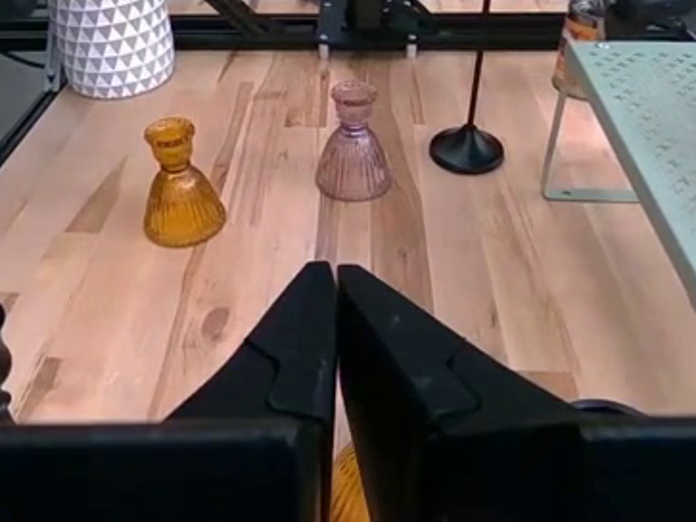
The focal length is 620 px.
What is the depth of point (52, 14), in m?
0.691
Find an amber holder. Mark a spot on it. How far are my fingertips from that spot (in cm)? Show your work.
Where the fingertips would meet: pixel (352, 288), depth ≈ 10.9 cm
Amber holder: pixel (177, 189), depth ≈ 50.8 cm
Ahead = object depth − fingertip depth = 50.8 − 10.9 = 39.9 cm
Right of the fingertips ≈ -10.4 cm
Down from the fingertips ≈ -1.3 cm
Straight-line distance = √(ahead² + right² + down²) = √(39.9² + (-10.4)² + (-1.3)²) = 41.3 cm
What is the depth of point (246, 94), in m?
0.720
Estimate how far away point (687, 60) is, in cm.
43.9
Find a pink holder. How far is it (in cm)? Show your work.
Location: (353, 146)
Edges: (336, 83), (358, 202)
Span in pixels = √((358 − 336)² + (202 − 83)²) = 121 px
Real span ≈ 10.6 cm
Distance = focal length × real span ÷ span in pixels = 620 × 10.6 ÷ 121 = 54.3 cm
